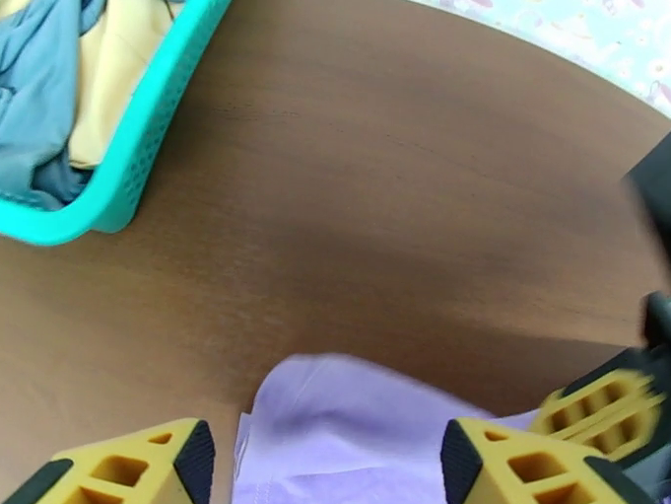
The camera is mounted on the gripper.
Operator: Which side of the basket at (106,205) would you tap to send it away from the middle of the picture, right or left?
Robot: right
Operator: Suppose the grey-blue garment at (19,84) moved straight down the image without any sideways drift. Would it end up in the left half of the frame?
Robot: yes
Operator: Suppose a robot must pull the basket at (106,205), not push it, so it lines up with the image centre. Which side of the basket at (106,205) should the gripper hold, left or right?
Robot: right
